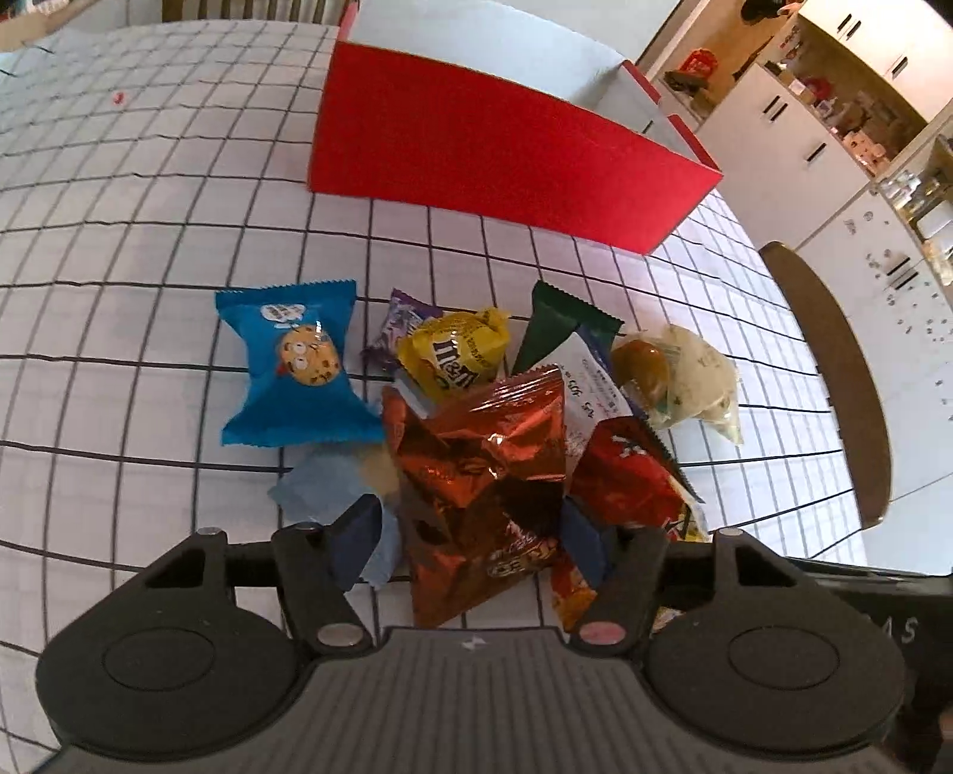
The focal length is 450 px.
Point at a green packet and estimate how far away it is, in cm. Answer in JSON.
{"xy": [560, 312], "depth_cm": 21.9}
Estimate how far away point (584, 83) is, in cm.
37.5
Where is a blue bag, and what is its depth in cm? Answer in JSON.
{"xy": [292, 328], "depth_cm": 16.4}
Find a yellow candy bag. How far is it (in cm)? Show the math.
Position in the image: (454, 353)
Endpoints: (407, 371), (507, 331)
Apparent size = √((507 − 407)² + (371 − 331)²) = 108 px
Physical size ≈ 5.1 cm
Depth = focal length × physical size ÷ apparent size = 450 × 5.1 ÷ 108 = 21.2 cm
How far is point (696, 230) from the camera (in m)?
0.427
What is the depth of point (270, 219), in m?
0.230
